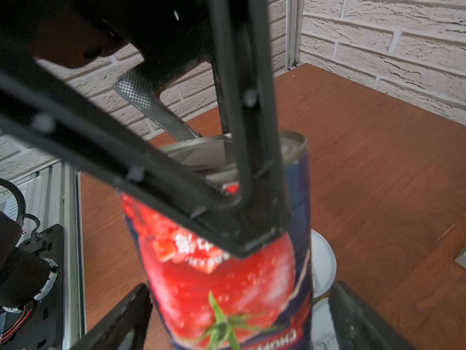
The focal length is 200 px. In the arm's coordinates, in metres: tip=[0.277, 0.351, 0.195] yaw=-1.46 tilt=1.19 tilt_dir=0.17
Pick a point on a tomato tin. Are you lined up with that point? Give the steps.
Tomato tin: pixel (227, 282)
Where the gripper would land if lowered vertically: (236, 293)
Gap right in the image ≈ 0.004 m
Gap up in the image ≈ -0.008 m (measured in the arm's xy plane; from this camera angle, the point appears above the landing spot)
Image right, in the arm's axes = (cos(yaw), sin(yaw)) = (cos(-1.46), sin(-1.46)) = (0.111, -0.994)
Image up, in the arm's axes = (-sin(yaw), cos(yaw)) = (0.994, 0.111)
Move = gap right × image right + gap up × image up = 0.004 × (0.111, -0.994) + (-0.008) × (0.994, 0.111) = (-0.008, -0.005) m
Target = tip + move = (0.277, 0.351) + (-0.008, -0.005) = (0.269, 0.346) m
Distance to move = √((-0.008)² + (-0.005)²) = 0.009 m
Lined up (within 0.02 m)? 0.009 < 0.02, so yes
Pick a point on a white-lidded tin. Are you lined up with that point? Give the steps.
White-lidded tin: pixel (322, 260)
Where the gripper would land if lowered vertically: (236, 293)
Gap right in the image ≈ 0.073 m
Gap up in the image ≈ 0.056 m
Image right, in the arm's axes = (cos(yaw), sin(yaw)) = (cos(-1.46), sin(-1.46)) = (0.111, -0.994)
Image up, in the arm's axes = (-sin(yaw), cos(yaw)) = (0.994, 0.111)
Move = gap right × image right + gap up × image up = 0.073 × (0.111, -0.994) + 0.056 × (0.994, 0.111) = (0.064, -0.066) m
Target = tip + move = (0.277, 0.351) + (0.064, -0.066) = (0.341, 0.285) m
Distance to move = √(0.064² + (-0.066)²) = 0.092 m
Lined up (within 0.02 m)? 0.092 ≥ 0.02, so no
